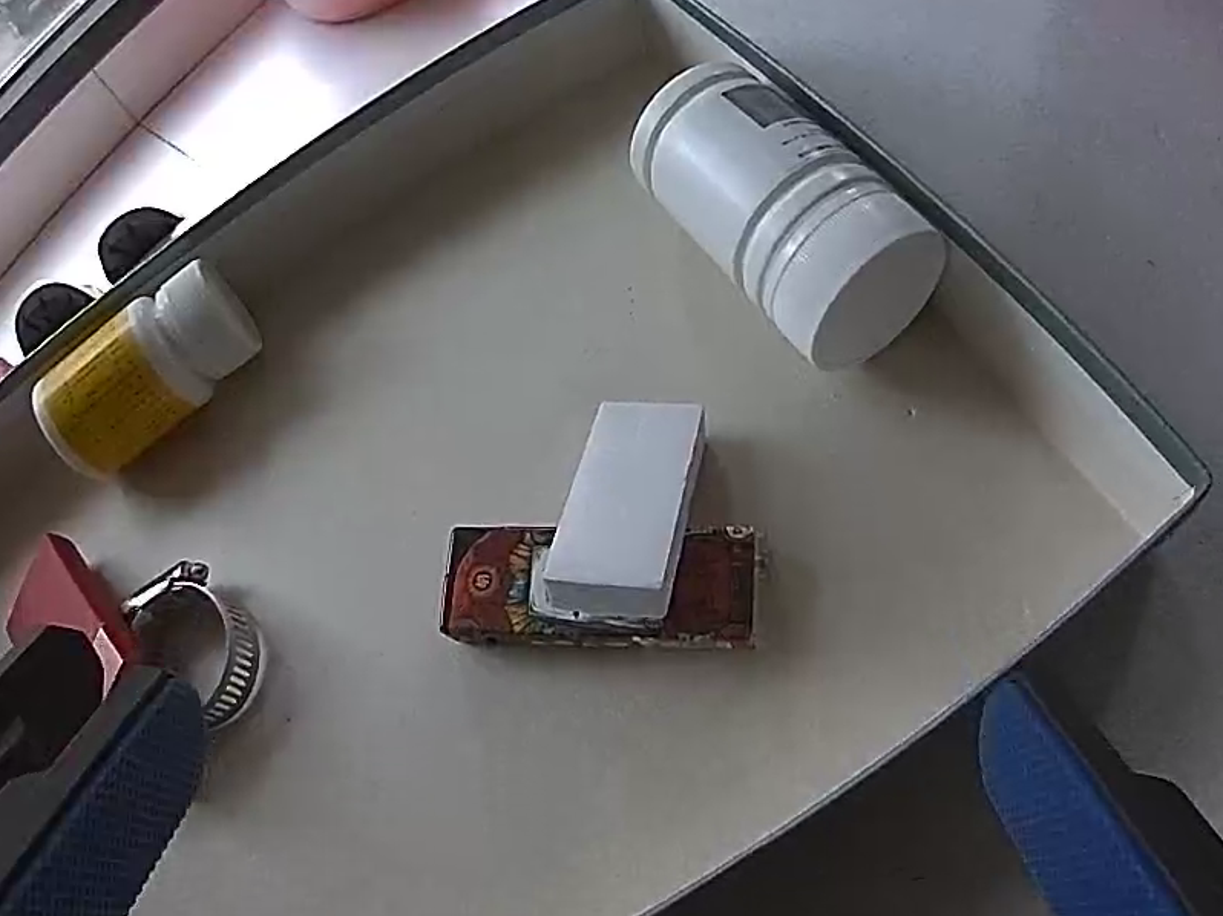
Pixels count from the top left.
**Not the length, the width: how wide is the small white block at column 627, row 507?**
2.4cm

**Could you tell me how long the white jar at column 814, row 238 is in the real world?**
7.5cm

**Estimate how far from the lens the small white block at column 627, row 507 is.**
18.3cm

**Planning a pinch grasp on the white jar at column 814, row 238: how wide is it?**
3.6cm

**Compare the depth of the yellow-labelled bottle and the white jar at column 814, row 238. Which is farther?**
The yellow-labelled bottle

